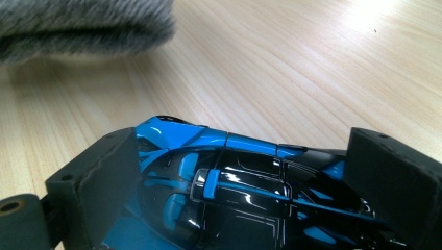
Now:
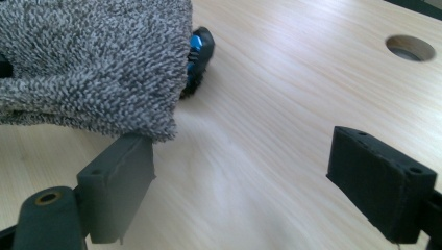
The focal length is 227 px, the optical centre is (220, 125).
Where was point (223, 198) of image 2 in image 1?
out of view
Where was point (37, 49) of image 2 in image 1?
out of view
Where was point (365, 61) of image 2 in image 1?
out of view
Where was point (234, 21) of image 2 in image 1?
[388, 91]
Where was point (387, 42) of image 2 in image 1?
out of view
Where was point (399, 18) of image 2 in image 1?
out of view
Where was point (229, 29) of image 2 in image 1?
[388, 111]
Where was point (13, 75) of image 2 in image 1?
moved
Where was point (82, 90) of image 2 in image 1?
out of view
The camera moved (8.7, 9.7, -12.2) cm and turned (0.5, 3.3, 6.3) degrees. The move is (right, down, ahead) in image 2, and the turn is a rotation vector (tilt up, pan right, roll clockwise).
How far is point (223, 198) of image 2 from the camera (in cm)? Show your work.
Match in image 1: out of view, so can't triangulate
Estimated depth ≈ 15.6 cm
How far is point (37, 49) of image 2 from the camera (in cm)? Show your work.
Match in image 1: out of view, so can't triangulate
Estimated depth ≈ 9.1 cm
